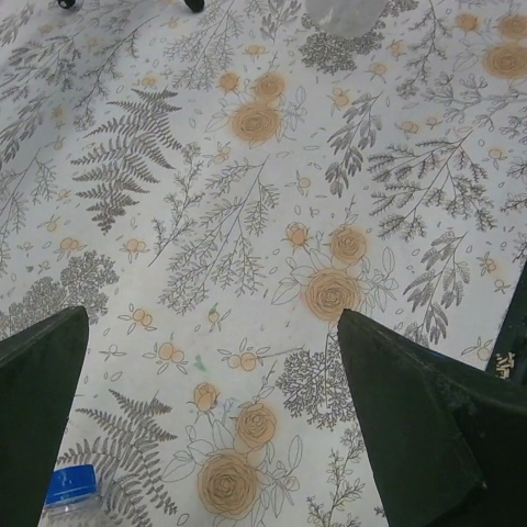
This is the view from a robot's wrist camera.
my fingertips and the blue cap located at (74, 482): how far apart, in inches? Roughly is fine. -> 7 inches
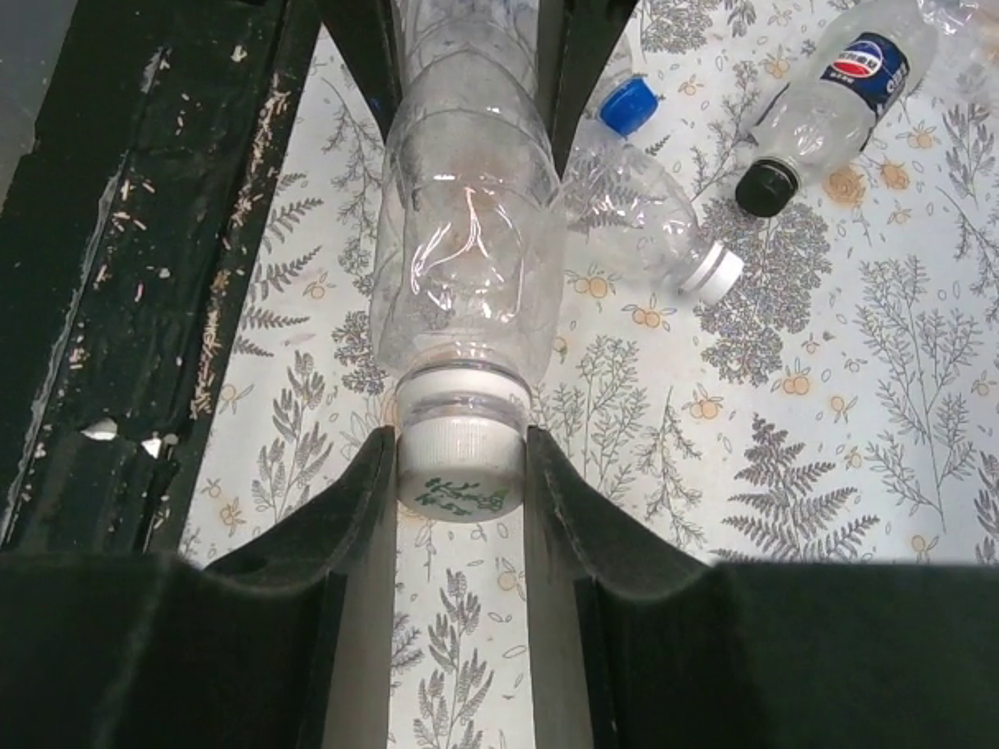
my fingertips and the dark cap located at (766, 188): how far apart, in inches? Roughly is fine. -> 12 inches
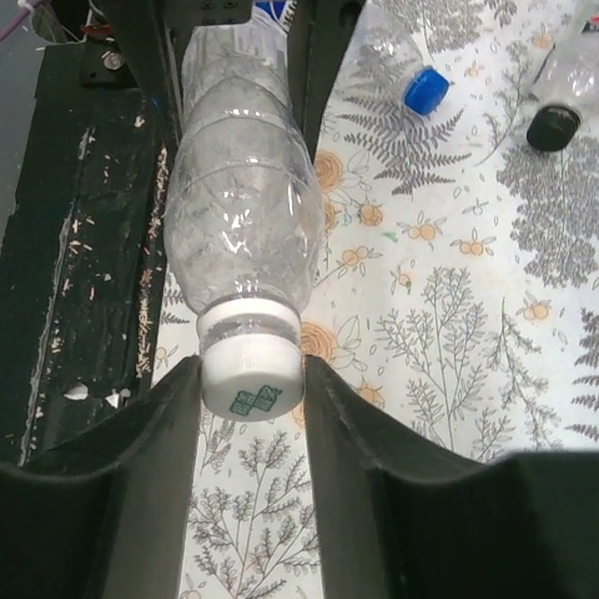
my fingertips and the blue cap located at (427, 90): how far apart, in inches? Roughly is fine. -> 12 inches
